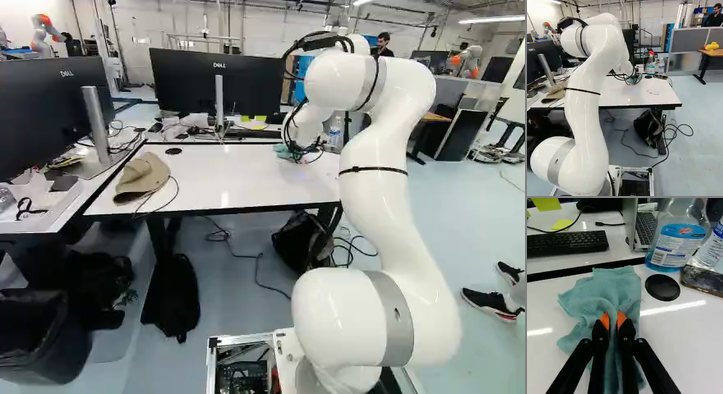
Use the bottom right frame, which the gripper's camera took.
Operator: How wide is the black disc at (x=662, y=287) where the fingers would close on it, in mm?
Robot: 92mm
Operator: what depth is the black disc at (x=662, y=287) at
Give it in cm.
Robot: 25.7cm
